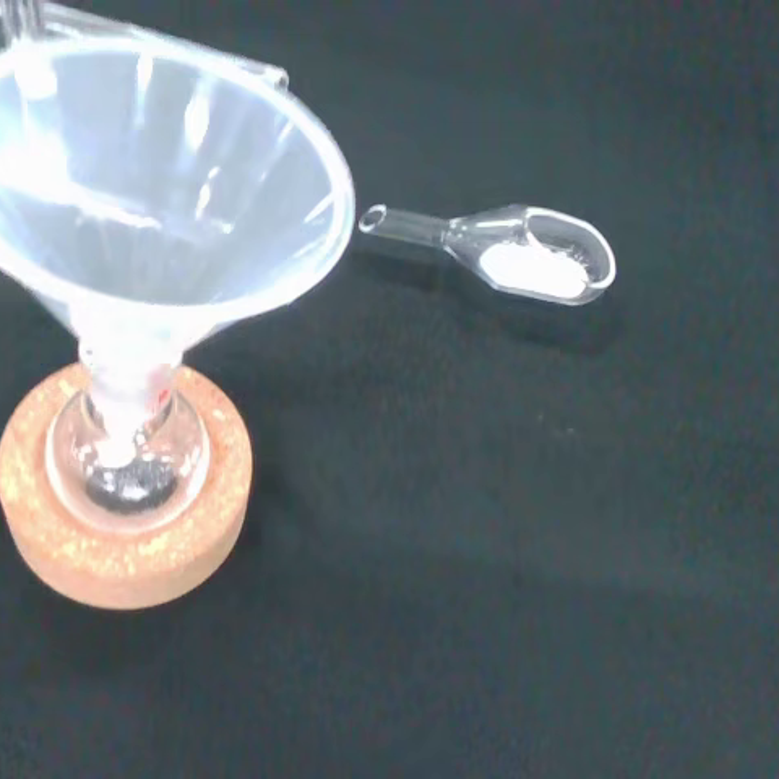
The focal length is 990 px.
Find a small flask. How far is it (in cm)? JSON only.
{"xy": [125, 464], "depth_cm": 30.1}
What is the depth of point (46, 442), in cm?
31.0
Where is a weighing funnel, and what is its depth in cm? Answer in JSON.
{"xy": [533, 255], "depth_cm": 41.5}
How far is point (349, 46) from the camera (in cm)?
47.1
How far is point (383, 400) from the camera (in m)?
0.380
